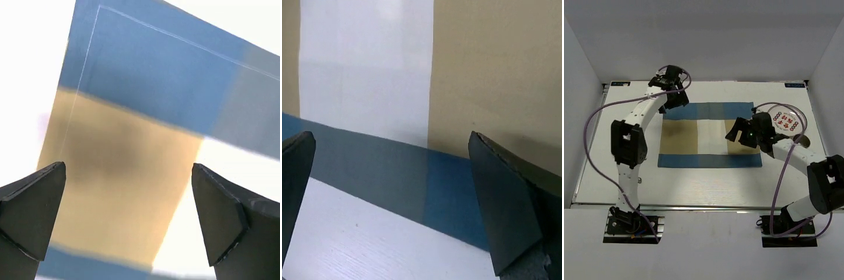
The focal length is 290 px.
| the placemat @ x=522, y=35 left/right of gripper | right |
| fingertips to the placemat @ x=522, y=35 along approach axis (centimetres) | 6.0 |
